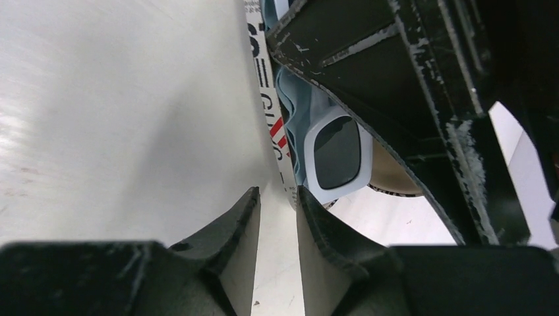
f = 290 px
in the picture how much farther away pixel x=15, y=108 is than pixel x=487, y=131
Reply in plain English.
Close to 3.7 cm.
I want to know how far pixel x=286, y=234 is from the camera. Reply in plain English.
Somewhere near 20.6 cm.
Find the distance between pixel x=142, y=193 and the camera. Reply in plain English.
Depth: 13.8 cm.
